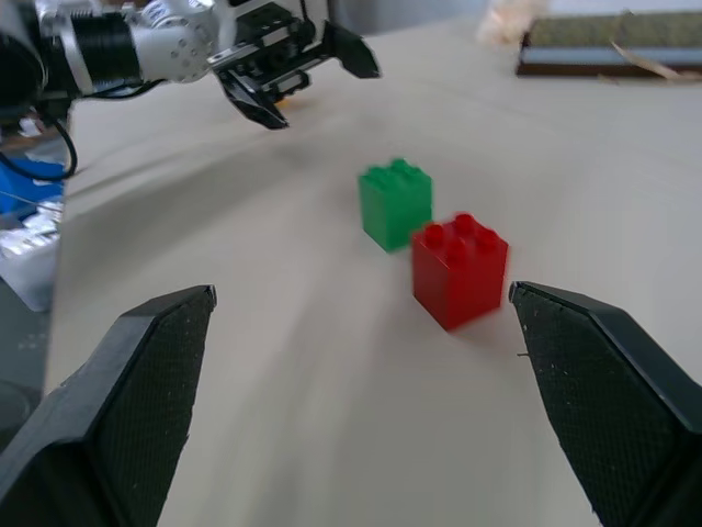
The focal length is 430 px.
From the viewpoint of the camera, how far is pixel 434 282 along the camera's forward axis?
186 millimetres

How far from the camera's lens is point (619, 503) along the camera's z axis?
0.07 meters

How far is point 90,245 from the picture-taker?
296mm

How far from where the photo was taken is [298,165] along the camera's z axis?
0.35 m

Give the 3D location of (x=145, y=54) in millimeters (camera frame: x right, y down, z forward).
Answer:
(-152, -159, 329)

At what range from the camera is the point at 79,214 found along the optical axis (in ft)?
1.09

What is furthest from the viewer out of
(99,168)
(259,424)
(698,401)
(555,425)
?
(99,168)

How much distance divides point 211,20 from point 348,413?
0.31 metres

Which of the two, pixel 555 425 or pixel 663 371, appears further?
pixel 555 425

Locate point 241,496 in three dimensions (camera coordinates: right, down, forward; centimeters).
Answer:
(-3.4, 7.9, 14.5)

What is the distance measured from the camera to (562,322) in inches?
3.20

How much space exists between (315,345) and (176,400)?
121 millimetres

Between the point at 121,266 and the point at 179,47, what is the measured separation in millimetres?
179

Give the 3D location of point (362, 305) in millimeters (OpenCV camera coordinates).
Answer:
(9, 21, 214)

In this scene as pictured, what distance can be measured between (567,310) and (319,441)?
110 mm

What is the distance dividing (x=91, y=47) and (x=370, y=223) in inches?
9.77

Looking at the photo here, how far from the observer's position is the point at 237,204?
31.5cm

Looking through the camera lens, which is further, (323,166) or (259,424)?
(323,166)

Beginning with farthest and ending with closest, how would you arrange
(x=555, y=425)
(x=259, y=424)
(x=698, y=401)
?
(x=259, y=424) → (x=555, y=425) → (x=698, y=401)

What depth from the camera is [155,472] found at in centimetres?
6.8

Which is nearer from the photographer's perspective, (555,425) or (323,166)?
(555,425)

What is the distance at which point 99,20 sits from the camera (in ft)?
1.03

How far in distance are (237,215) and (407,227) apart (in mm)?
126
